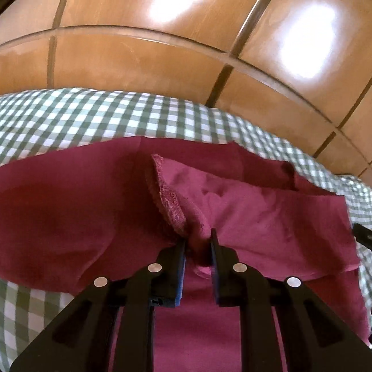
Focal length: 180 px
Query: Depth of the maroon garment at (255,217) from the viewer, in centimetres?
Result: 18.8 centimetres.
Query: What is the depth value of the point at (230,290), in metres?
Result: 0.067 metres.
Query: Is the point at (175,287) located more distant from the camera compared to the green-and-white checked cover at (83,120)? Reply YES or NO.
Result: NO.
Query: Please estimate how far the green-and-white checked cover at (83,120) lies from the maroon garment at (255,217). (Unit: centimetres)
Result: 27.0 centimetres.
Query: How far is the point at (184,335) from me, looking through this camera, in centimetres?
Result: 10.1 centimetres.
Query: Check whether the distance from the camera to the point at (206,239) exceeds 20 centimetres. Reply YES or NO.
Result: NO.
